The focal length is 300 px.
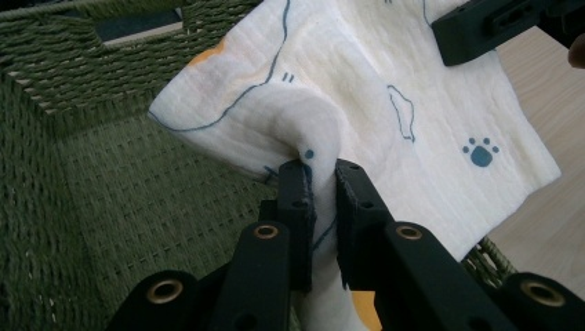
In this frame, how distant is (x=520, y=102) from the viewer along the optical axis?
43.2 cm

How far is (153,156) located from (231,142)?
24.6cm

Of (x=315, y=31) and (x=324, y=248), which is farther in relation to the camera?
(x=315, y=31)

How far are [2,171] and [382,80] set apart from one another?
0.830 ft

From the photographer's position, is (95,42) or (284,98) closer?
(284,98)

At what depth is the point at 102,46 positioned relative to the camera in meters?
0.288

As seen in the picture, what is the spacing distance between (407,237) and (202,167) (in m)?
0.278

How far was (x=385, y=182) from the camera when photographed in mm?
132

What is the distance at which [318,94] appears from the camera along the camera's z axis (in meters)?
0.115

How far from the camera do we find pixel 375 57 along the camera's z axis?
0.507 ft

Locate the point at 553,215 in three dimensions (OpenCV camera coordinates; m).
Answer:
(0.305, 0.058, 0.347)

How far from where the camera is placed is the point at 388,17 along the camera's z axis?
160 millimetres

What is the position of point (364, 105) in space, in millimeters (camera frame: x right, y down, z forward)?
(32, -27, 133)

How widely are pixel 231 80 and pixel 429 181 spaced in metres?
0.103

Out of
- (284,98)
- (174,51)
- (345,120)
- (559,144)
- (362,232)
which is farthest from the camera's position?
(559,144)

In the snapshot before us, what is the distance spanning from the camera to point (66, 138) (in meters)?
0.314

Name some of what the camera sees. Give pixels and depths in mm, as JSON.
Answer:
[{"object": "cloth", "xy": [387, 112], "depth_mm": 137}]

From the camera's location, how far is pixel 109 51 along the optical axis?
0.297m
